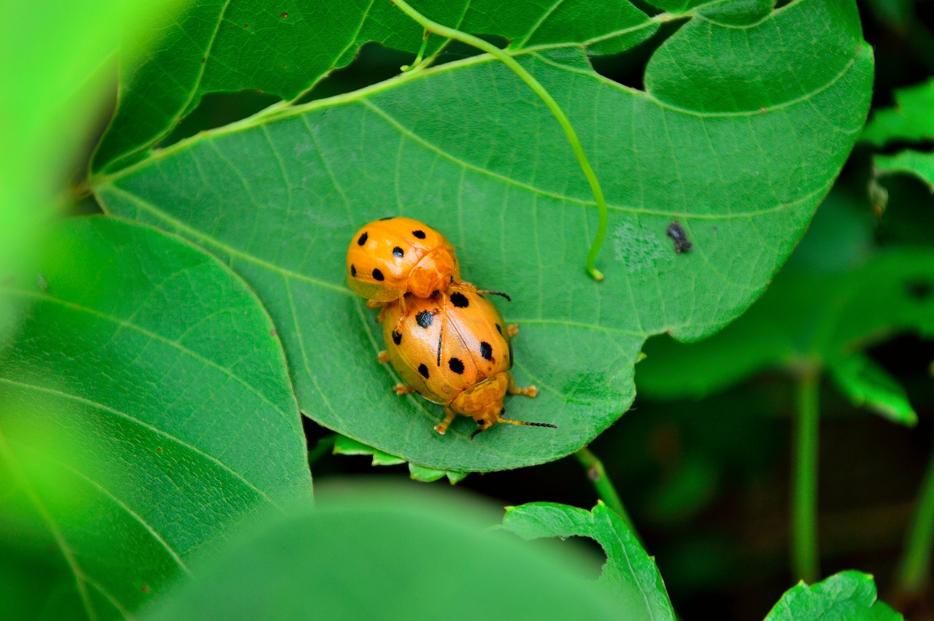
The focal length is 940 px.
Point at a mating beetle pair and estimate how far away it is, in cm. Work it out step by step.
Location: (434, 320)
Edge pixels: (369, 223), (502, 421)
Size in pixels = sqrt((502 - 369)^2 + (421 - 223)^2) = 239 px
Real size: about 1.9 cm
Distance from the camera = focal length * real size / size in pixels = 940 * 1.9 / 239 = 7.5 cm
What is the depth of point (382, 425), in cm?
7.2
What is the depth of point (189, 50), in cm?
6.9
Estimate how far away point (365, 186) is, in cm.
7.4
